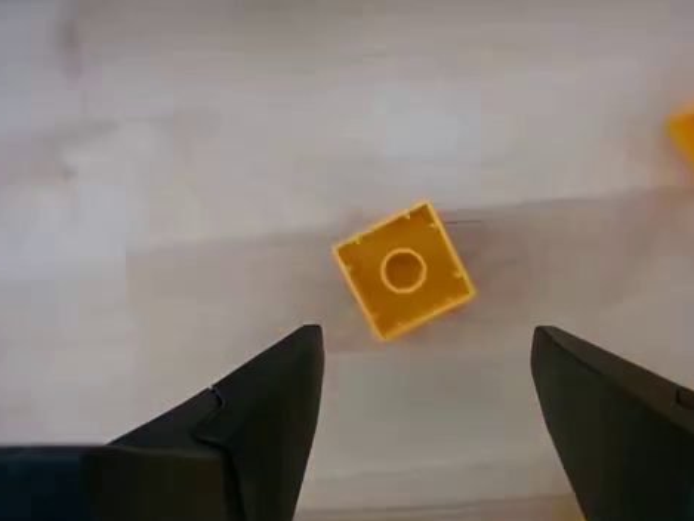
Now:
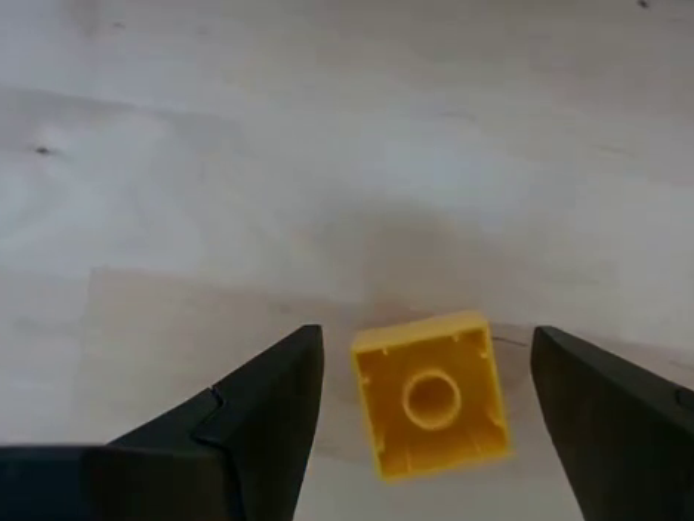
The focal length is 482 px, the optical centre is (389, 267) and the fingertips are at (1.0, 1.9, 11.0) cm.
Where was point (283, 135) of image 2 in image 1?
[244, 109]
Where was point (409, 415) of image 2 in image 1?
[389, 286]
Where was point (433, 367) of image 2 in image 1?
[398, 245]
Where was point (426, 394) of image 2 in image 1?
[398, 267]
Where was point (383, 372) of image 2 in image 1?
[361, 258]
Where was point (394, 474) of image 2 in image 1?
[389, 331]
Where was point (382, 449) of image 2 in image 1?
[376, 317]
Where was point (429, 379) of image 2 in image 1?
[397, 255]
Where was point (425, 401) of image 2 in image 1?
[399, 273]
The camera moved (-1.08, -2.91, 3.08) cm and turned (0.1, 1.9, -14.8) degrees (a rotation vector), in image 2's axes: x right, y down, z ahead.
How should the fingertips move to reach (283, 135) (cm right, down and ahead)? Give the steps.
Match in image 1: (244, 109)
Lens distortion: small
With the camera's turn undone = (244, 109) rotated by (-0.1, -1.9, 14.8) degrees = (272, 74)
Disparity in y = 74 - 135 = -61 px
Pixels from centre = 74 - 267 = -193 px
Depth = (focal length * move down - pixels from centre * move ahead) / disparity = (482 * (-2.91) - (-193) * 3.08) / (-61) = (-1402.62 - (-594.44)) / (-61) = -808.18 / (-61) = 13.2 cm
Right of the camera = (x - centre x) * depth / focal length = (283 - 389) * 13.2 / 482 = -2.9 cm
Down from the camera = (y - centre y) * depth / focal length = (135 - 267) * 13.2 / 482 = -3.6 cm
Offset = (right, down, depth) - fingertips = (-2.9, -3.6, 13.2) - (1.0, 1.9, 11.0) = (-3.9, -5.5, 2.2) cm
Would closing now pinch that exact spot? no
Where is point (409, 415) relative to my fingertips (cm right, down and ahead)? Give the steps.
Match in image 1: (389, 286)
Lens distortion: small
With the camera's turn undone = (389, 286) rotated by (-0.1, -1.9, 14.8) degrees = (368, 284)
Disparity in y = 284 - 415 = -131 px
Pixels from centre = 284 - 267 = 17 px
Depth = (focal length * move down - pixels from centre * move ahead) / disparity = (482 * (-2.91) - 17 * 3.08) / (-131) = (-1402.62 - 52.36) / (-131) = -1454.98 / (-131) = 11.1 cm
Right of the camera = (x - centre x) * depth / focal length = (409 - 389) * 11.1 / 482 = 0.5 cm
Down from the camera = (y - centre y) * depth / focal length = (415 - 267) * 11.1 / 482 = 3.4 cm
Offset = (right, down, depth) - fingertips = (0.5, 3.4, 11.1) - (1.0, 1.9, 11.0) = (-0.5, 1.5, 0.1) cm
Would closing now pinch that exact spot? maybe
